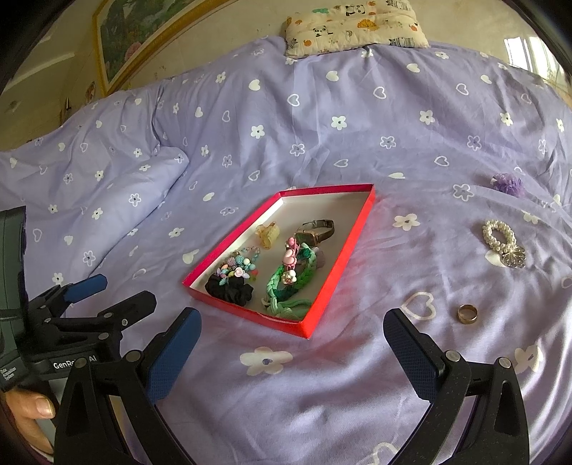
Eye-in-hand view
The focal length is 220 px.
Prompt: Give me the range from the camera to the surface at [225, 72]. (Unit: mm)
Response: 534 mm

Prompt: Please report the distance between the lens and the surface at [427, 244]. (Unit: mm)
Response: 246 mm

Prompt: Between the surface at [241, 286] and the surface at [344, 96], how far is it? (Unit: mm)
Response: 553 mm

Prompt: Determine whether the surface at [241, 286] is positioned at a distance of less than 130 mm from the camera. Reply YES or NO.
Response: NO

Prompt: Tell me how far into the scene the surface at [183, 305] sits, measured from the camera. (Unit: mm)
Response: 282 mm

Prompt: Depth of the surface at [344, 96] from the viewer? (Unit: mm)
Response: 491 mm

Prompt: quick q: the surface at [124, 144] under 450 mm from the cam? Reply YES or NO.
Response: NO

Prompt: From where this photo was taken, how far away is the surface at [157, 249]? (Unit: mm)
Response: 443 mm

